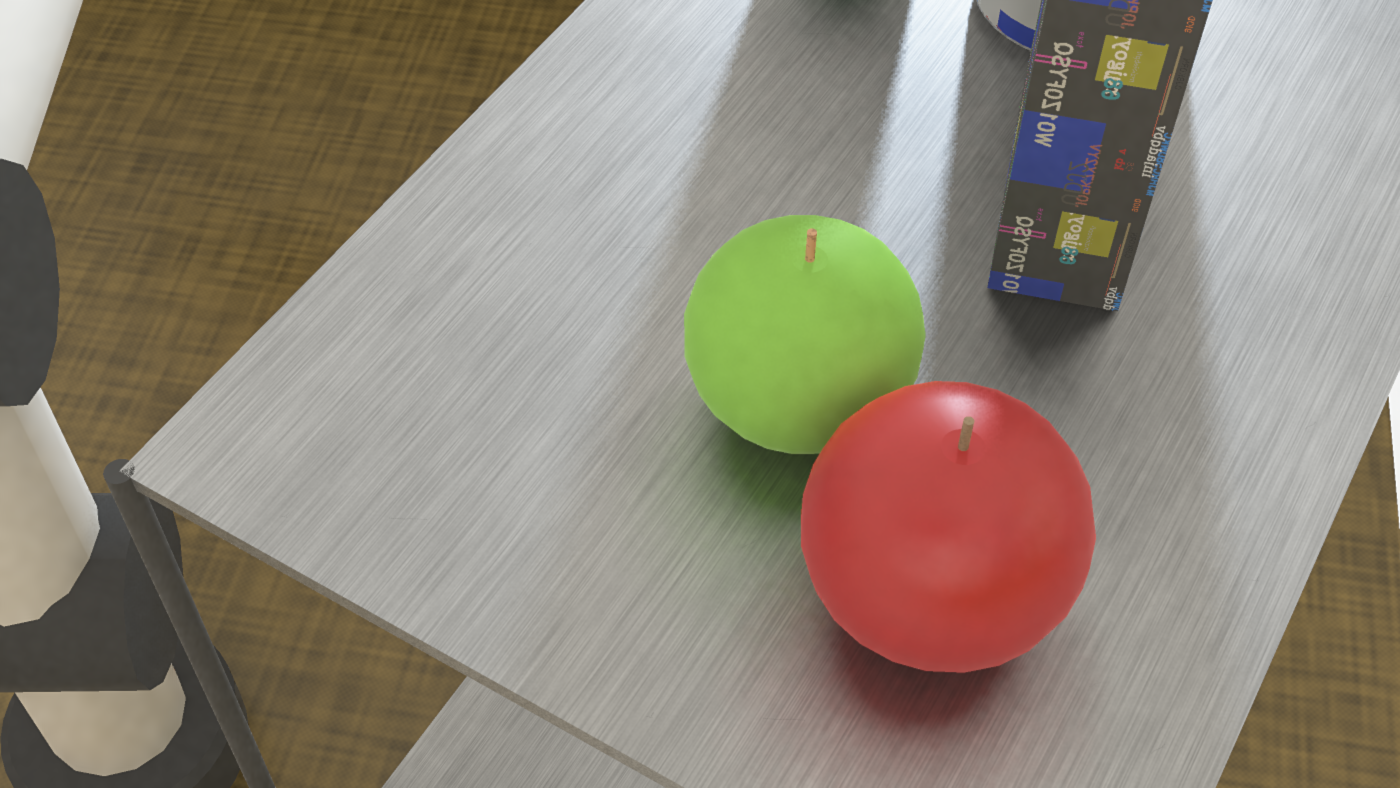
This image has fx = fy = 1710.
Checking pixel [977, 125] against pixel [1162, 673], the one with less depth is pixel [1162, 673].
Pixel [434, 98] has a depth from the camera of 101.0 centimetres.
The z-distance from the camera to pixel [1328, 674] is 77.8 centimetres.
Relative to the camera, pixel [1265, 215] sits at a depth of 53.7 centimetres.
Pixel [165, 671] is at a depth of 65.9 centimetres.
